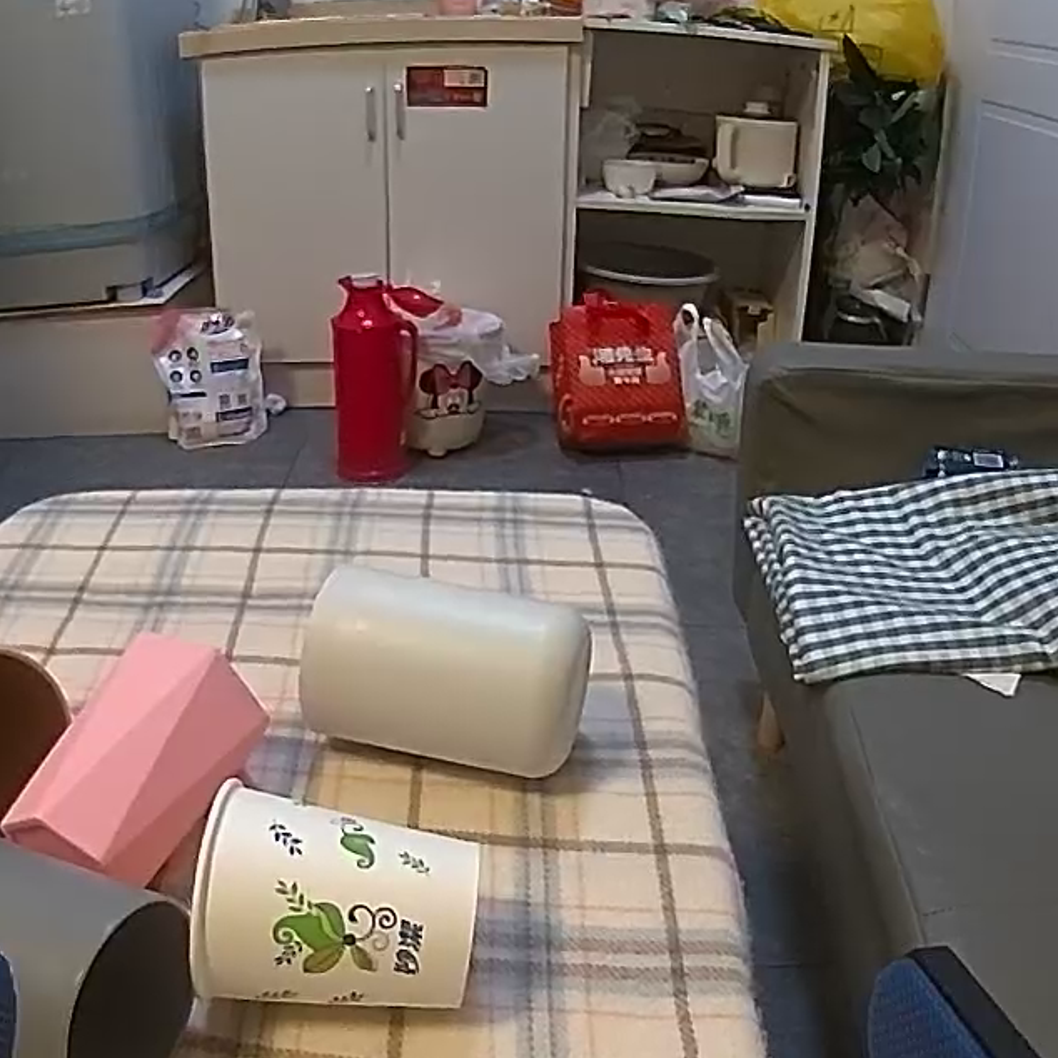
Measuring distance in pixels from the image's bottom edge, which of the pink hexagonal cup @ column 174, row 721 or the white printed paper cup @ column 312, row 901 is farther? the pink hexagonal cup
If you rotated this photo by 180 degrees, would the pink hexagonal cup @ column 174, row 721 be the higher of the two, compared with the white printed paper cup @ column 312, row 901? no
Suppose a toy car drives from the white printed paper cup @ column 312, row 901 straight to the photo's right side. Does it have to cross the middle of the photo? yes
